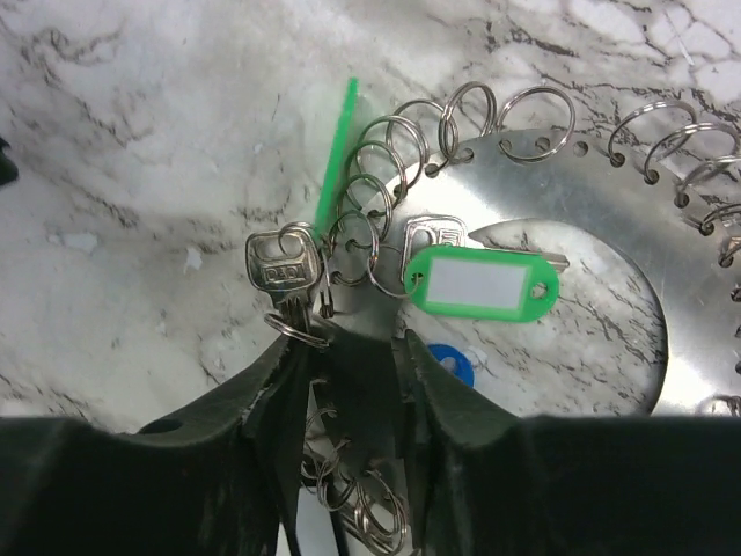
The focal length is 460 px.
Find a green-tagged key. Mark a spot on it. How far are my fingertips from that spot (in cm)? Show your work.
Where the fingertips would meet: at (356, 340), depth ≈ 14.9 cm
Green-tagged key: at (464, 283), depth ≈ 14.2 cm
Ahead = object depth − fingertip depth = 14.2 − 14.9 = -0.7 cm
Right of the fingertips ≈ 3.4 cm
Down from the fingertips ≈ -1.9 cm
Distance = √(ahead² + right² + down²) = √((-0.7)² + 3.4² + (-1.9)²) = 4.0 cm
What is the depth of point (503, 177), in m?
0.14
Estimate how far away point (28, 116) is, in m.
0.15
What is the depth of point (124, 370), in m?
0.16
